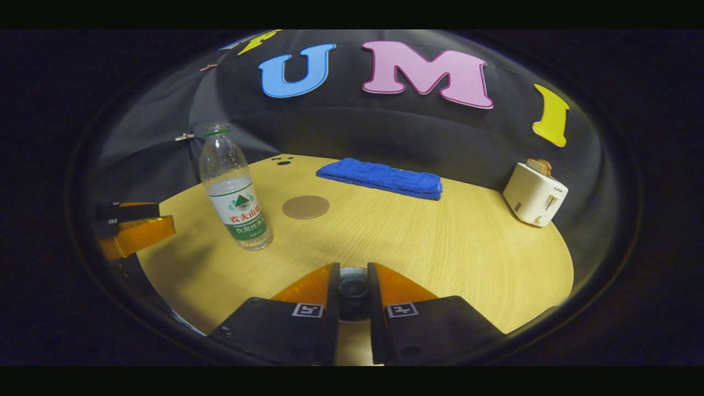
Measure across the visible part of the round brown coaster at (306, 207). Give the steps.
Actual span ≈ 10.5 cm
Opposite edges: (282, 207), (329, 207)
Apparent span = 329 - 282 = 47 px
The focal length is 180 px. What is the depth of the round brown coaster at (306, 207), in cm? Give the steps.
Distance = focal length × actual span / apparent span = 180 × 10.5 / 47 = 40.2 cm
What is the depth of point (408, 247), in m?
0.282
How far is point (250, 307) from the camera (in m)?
0.061
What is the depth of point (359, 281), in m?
0.115
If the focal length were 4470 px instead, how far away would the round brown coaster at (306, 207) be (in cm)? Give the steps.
Distance = focal length × actual span / apparent span = 4470 × 10.5 / 47 = 998.6 cm
